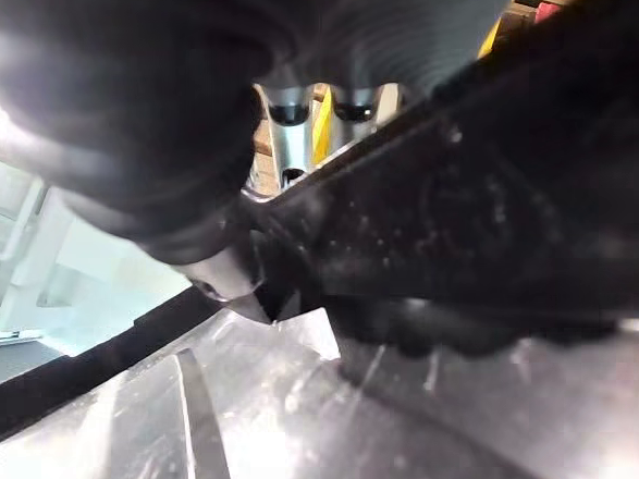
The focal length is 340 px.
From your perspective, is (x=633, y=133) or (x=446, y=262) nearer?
(x=633, y=133)

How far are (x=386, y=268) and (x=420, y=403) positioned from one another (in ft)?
0.116

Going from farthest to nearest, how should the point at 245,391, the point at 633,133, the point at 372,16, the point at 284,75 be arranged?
the point at 245,391 > the point at 284,75 > the point at 372,16 > the point at 633,133

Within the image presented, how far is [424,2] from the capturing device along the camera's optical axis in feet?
0.256

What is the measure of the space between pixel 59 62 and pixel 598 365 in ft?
0.322

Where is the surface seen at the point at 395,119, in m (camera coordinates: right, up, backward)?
(0.015, 0.024, -0.072)

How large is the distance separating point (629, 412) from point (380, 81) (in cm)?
8.8

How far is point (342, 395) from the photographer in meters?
0.100

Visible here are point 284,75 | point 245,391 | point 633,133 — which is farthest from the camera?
point 245,391

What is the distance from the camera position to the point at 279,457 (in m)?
0.096

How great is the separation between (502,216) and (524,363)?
0.101ft

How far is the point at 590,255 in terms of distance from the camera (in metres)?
0.065

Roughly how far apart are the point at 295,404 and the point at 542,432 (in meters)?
0.066

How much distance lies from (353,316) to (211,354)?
2.93 inches

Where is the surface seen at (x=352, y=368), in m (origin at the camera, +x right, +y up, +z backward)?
(0.010, -0.040, -0.104)

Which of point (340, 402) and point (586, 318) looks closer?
point (586, 318)

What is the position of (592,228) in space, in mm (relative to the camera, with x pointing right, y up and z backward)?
(48, 2, -63)

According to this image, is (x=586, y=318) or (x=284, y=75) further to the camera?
(x=284, y=75)

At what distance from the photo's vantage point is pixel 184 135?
6.2 centimetres

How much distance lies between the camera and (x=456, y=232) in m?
0.077

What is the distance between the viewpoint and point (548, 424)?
0.066 meters

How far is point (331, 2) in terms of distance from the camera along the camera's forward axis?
71mm

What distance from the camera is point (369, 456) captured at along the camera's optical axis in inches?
3.36
